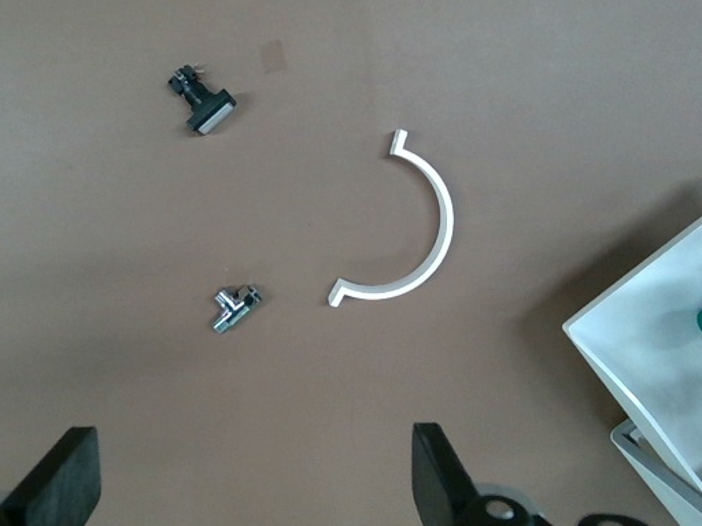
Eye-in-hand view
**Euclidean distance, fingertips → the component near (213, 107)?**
399 millimeters

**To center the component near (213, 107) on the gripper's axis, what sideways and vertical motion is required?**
left by 66 millimeters / up by 155 millimeters

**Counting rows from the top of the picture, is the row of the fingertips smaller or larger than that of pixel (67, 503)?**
smaller

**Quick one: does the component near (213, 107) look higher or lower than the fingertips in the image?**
higher

